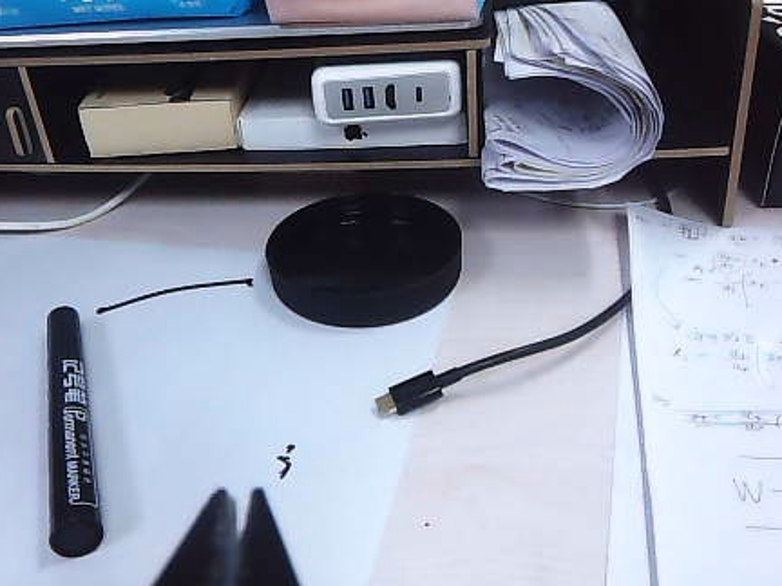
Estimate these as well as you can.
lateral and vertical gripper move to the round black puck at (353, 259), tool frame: Right 2.0 cm; down 17.0 cm.
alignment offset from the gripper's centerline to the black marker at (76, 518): Left 7.8 cm; down 16.7 cm.
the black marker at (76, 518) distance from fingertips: 21.9 cm.
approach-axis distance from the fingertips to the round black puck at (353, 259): 27.2 cm.
